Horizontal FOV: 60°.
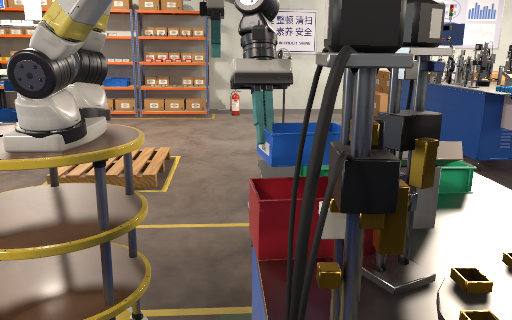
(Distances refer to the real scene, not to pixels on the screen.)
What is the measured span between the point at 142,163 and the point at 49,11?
3.171 meters

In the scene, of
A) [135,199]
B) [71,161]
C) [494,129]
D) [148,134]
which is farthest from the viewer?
[148,134]

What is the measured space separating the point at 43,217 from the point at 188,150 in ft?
12.976

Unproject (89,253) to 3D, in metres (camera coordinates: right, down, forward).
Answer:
(-0.592, 0.333, 1.570)

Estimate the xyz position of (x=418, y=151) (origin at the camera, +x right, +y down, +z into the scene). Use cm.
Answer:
(22.9, -1.2, 62.2)

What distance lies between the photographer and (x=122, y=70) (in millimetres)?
8002

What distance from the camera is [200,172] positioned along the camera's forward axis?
4.283 metres

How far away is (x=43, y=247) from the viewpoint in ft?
3.576

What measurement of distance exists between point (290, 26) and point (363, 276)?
776.9 centimetres

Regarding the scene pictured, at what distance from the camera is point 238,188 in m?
3.798

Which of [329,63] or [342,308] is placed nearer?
[329,63]

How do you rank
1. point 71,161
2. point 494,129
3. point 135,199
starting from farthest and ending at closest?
point 494,129 → point 135,199 → point 71,161

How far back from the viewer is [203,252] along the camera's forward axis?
258.5cm

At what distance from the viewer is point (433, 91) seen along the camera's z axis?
17.410 feet

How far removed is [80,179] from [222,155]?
1.694m

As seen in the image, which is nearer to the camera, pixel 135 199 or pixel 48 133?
pixel 48 133

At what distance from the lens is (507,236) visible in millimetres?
866

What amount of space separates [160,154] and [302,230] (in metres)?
4.220

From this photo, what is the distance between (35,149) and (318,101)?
7592mm

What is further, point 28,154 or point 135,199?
point 135,199

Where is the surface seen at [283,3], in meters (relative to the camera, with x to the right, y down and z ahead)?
(0.494, -2.810, 7.925)

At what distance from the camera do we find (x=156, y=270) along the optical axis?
2.368 metres

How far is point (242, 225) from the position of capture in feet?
9.813
